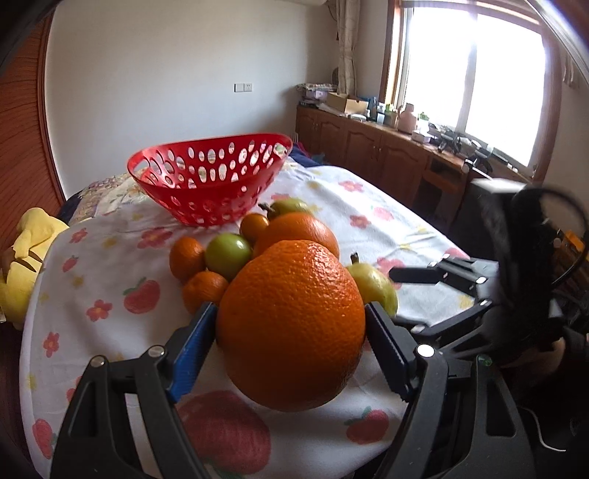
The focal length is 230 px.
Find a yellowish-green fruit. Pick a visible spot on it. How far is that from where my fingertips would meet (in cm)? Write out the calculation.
Where the fingertips would meet: pixel (292, 303), depth ≈ 13.1 cm
Yellowish-green fruit: pixel (291, 205), depth ≈ 24.8 cm
Forward = object depth - fingertip depth = 24.8 - 13.1 = 11.7 cm
Right of the fingertips ≈ -0.1 cm
Down from the fingertips ≈ -7.8 cm
Total distance = sqrt(forward^2 + right^2 + down^2) = sqrt(11.7^2 + (-0.1)^2 + (-7.8)^2) = 14.1 cm
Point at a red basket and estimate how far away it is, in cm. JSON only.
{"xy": [193, 188], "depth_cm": 20.7}
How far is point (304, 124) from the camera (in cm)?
200.7
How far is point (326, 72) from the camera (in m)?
1.876
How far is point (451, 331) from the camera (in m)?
0.104
